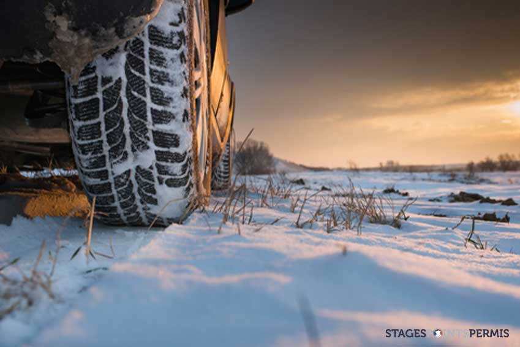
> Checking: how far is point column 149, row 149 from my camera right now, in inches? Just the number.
41.3
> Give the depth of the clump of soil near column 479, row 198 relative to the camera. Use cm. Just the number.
244.7
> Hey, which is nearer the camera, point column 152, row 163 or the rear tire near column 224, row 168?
point column 152, row 163
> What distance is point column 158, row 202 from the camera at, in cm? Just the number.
109.3
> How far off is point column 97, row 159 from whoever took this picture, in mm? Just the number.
1043
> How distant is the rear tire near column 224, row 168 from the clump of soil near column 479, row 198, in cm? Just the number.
177.2
